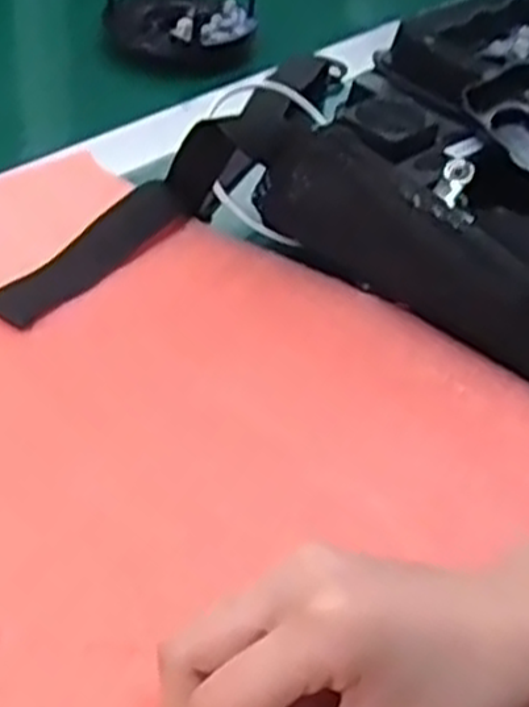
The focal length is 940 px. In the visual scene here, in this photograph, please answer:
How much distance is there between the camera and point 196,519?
35.8 cm

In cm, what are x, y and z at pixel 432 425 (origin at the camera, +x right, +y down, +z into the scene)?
(7.1, 3.1, 40.1)

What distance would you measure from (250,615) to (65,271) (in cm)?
22.8

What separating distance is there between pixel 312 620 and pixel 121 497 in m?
0.13

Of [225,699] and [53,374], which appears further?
[53,374]

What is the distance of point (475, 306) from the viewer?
42.4 centimetres

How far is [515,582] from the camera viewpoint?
0.29 meters

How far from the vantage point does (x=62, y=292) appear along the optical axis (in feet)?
1.43

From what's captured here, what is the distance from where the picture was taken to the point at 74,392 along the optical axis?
0.40 meters

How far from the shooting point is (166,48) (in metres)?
0.64

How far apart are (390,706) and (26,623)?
0.418 feet

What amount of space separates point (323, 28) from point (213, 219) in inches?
19.74

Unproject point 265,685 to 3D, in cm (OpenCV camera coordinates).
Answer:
(0.0, 9.0, 25.2)

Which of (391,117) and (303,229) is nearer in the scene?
(303,229)

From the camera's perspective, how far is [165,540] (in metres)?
0.35

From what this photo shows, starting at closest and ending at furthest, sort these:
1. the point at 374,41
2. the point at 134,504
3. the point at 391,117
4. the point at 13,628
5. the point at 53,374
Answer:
the point at 13,628, the point at 134,504, the point at 53,374, the point at 391,117, the point at 374,41

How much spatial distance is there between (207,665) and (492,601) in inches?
3.52

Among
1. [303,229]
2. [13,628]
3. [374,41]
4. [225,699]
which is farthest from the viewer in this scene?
[374,41]

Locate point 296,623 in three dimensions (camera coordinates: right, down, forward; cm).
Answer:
(0.9, 7.4, 25.5)

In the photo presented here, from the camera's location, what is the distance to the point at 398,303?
449 millimetres

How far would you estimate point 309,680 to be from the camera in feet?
0.82

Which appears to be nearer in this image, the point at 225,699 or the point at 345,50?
the point at 225,699

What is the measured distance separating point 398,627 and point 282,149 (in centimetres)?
25.3
